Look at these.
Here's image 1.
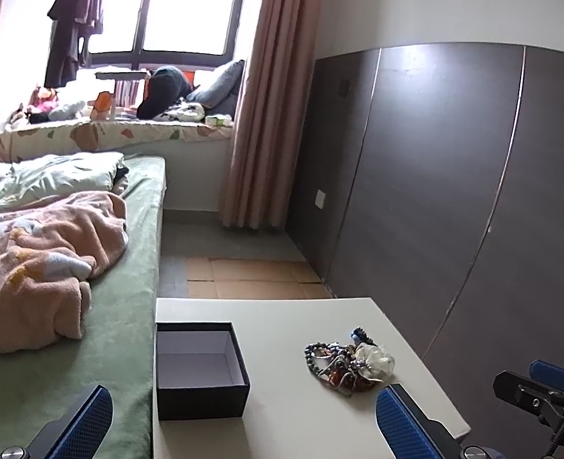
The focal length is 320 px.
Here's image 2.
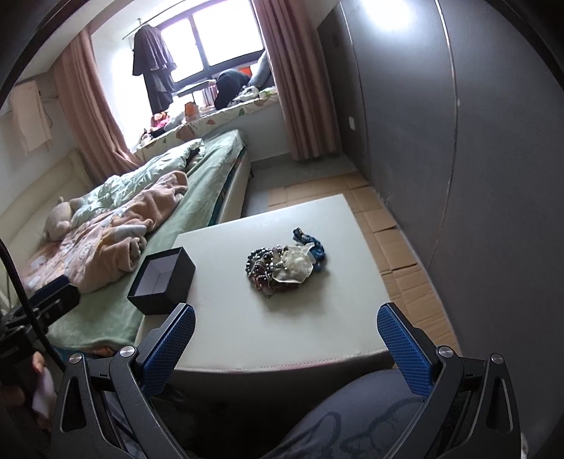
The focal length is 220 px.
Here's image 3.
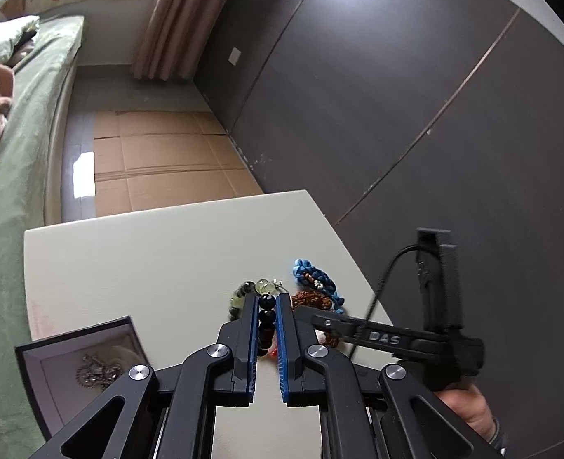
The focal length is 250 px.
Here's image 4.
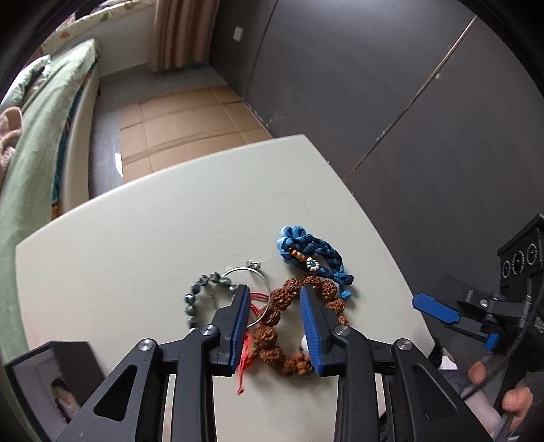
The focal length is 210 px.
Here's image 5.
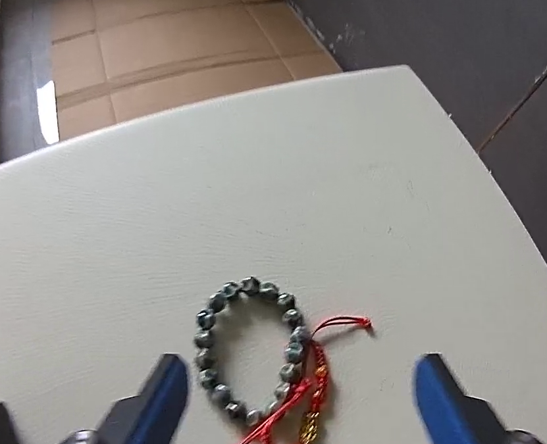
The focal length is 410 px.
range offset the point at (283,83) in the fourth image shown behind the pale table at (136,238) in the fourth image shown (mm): 530
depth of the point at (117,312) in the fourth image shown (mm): 133
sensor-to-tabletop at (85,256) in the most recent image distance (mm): 193
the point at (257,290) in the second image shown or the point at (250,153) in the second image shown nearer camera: point at (257,290) in the second image shown
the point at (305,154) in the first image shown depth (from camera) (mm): 1904
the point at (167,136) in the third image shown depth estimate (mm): 1023
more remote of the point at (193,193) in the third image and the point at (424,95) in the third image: point at (193,193) in the third image
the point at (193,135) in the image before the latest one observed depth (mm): 792
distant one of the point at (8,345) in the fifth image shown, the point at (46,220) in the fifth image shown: point at (46,220) in the fifth image shown
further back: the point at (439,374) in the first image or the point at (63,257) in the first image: point at (439,374) in the first image
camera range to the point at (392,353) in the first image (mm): 492
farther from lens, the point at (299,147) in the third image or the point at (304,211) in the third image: point at (299,147) in the third image
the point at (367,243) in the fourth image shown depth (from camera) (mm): 229
